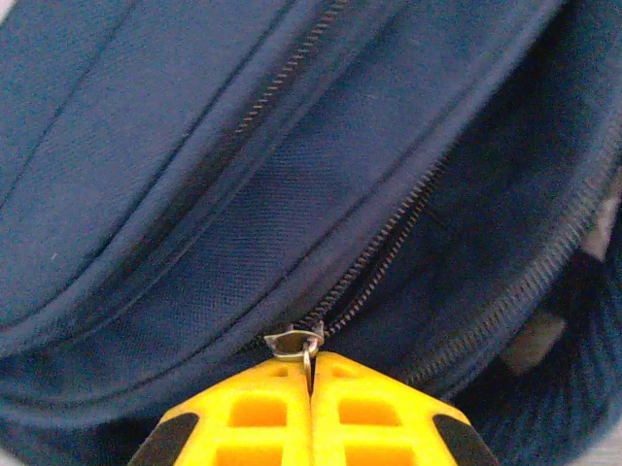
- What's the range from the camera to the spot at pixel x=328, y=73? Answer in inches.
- I'd say 2.9in.
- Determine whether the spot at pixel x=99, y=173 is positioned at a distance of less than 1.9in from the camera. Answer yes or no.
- No
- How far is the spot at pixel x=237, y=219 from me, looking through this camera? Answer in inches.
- I'd estimate 3.2in.
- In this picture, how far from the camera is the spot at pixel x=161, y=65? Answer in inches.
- Somewhere near 3.0in.
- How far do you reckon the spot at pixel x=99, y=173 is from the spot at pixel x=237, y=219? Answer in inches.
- roughly 1.2in
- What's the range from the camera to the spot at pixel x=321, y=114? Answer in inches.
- The depth is 3.0in.
